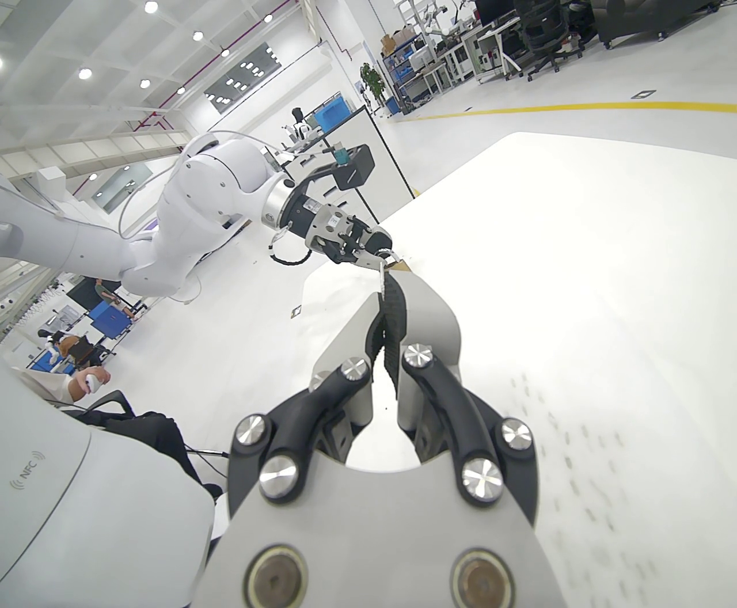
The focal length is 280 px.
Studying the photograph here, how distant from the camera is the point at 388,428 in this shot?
0.845ft

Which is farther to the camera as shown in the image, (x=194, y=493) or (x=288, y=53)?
(x=288, y=53)

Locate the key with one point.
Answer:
(382, 283)

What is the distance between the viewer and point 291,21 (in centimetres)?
494.9

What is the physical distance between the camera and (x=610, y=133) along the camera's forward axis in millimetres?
1557

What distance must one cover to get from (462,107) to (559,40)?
1.25 metres

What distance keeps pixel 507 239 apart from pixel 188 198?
41.9cm

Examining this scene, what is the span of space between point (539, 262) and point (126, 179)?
7103mm

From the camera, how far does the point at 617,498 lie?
0.454 ft

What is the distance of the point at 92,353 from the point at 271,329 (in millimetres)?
4799

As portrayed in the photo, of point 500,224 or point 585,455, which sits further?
point 500,224

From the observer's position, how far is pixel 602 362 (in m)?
0.19

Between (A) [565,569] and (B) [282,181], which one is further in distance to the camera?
(B) [282,181]

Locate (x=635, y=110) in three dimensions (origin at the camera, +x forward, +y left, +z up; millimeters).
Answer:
(1568, -1663, 1127)

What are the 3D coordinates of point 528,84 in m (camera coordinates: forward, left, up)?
(3.092, -1.871, 2.428)

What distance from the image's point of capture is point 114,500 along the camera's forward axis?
25.7cm

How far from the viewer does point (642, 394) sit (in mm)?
165

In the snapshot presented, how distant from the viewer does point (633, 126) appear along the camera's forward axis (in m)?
1.47
